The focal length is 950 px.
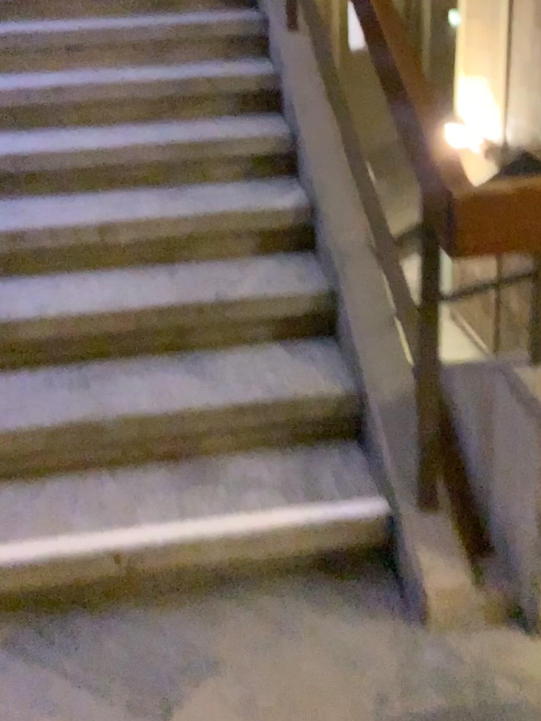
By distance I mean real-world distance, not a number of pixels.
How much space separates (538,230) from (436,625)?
0.87m

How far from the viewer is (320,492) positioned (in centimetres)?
226

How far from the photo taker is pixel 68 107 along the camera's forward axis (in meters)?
3.23

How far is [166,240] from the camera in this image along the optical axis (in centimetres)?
283

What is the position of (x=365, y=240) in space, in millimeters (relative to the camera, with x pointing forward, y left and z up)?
(2397, -241, 306)

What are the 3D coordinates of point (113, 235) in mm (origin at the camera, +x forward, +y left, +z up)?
(2794, 467, 369)

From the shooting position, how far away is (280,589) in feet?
7.15

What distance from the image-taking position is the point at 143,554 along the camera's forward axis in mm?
2148

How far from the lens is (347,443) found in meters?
2.38

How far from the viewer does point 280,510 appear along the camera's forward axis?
2217 millimetres

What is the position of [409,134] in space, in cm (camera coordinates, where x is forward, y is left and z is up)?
(177, -26, 43)

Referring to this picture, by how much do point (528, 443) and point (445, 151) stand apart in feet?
1.97

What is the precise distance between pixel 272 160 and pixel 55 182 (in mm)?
701

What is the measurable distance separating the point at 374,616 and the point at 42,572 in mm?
721

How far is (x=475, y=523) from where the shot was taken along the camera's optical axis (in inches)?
90.3

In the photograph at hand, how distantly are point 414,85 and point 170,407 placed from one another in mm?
996

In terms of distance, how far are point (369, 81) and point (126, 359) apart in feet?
3.12

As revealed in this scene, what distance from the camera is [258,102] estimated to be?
3268 mm
